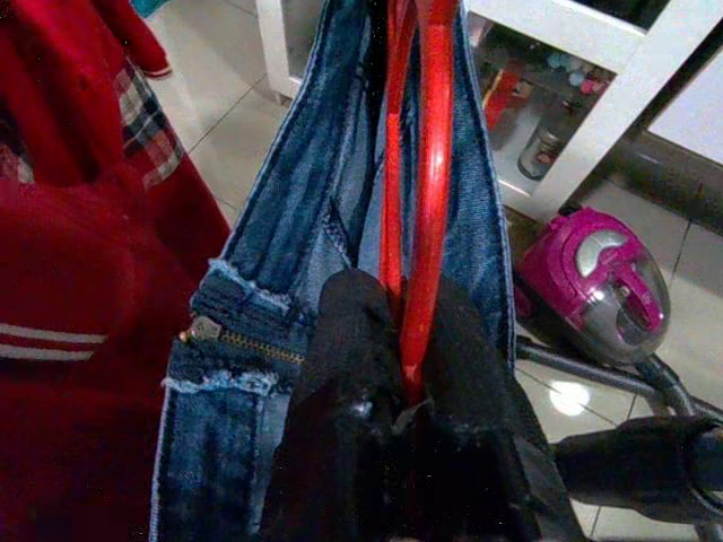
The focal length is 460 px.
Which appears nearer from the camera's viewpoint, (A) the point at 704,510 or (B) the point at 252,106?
(A) the point at 704,510

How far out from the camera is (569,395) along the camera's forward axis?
0.878 metres

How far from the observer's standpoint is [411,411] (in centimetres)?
6.2

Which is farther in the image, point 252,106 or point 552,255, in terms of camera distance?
point 252,106

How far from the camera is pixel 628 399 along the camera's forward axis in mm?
872

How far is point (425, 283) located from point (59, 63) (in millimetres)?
272

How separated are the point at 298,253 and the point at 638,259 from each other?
83.5cm

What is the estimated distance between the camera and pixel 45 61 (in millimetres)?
242

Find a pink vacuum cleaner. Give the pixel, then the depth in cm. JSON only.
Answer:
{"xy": [599, 278], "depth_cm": 78.5}

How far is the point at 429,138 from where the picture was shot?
0.058m

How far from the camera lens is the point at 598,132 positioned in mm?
777

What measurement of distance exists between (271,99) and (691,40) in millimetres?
873

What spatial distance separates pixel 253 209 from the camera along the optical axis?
5.32 inches

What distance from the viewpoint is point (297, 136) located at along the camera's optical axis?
5.88 inches

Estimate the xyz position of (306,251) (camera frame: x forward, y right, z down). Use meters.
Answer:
(0.146, -0.018, -0.004)

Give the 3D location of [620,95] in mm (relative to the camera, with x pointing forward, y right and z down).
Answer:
(705, 401, -262)

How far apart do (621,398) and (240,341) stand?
948 millimetres
